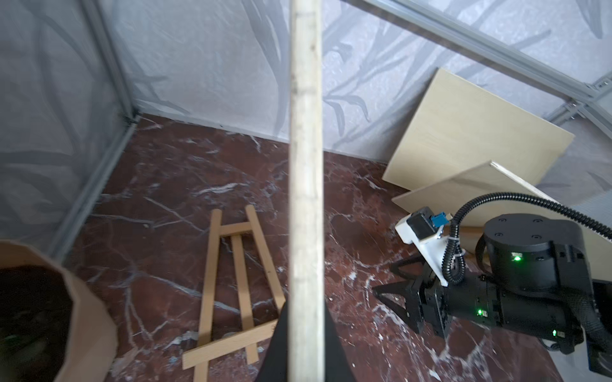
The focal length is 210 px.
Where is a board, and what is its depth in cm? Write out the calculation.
Location: (306, 132)
Endpoints: (288, 190), (323, 191)
Span in pixels = √((323 - 288)² + (191 - 190)²) = 35 px
Actual span ≈ 1.0 cm
Distance = focal length · actual span / span in pixels = 210 · 1.0 / 35 = 6.0 cm
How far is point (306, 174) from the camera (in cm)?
6.3
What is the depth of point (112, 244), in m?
0.389
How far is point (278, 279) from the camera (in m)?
0.450
